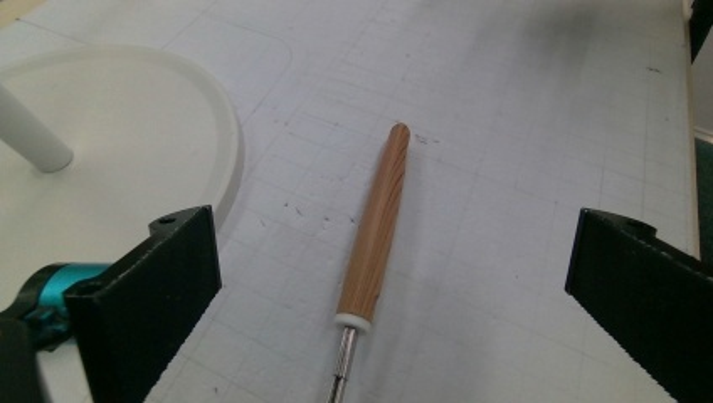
| sensor-to-wooden handle near (370, 249) distance | 7 inches. |
